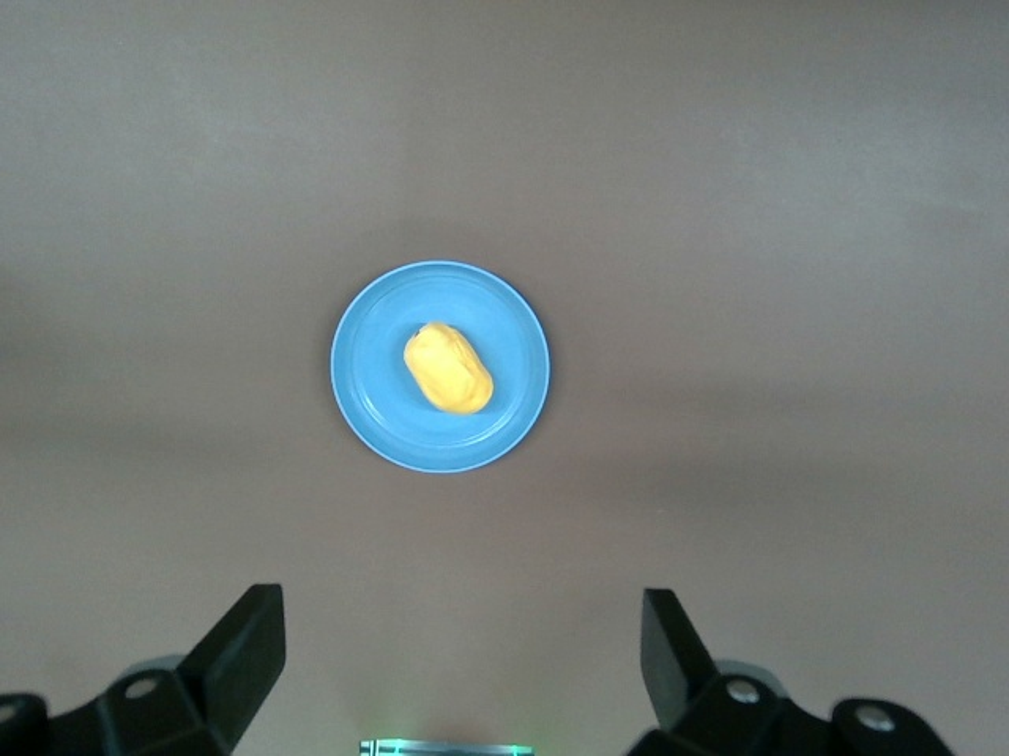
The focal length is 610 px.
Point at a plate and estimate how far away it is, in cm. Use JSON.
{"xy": [360, 396], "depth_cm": 57.2}
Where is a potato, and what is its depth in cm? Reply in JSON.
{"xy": [448, 367], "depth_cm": 52.7}
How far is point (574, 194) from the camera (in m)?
0.55
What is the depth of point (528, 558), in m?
0.62
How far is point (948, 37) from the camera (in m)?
0.53
